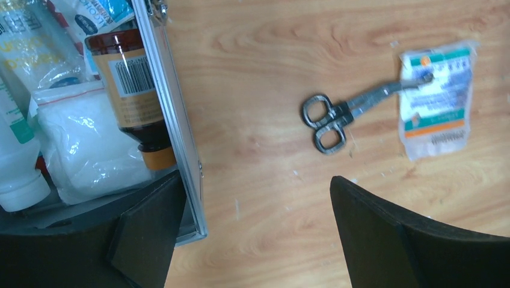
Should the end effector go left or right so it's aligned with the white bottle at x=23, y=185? Left
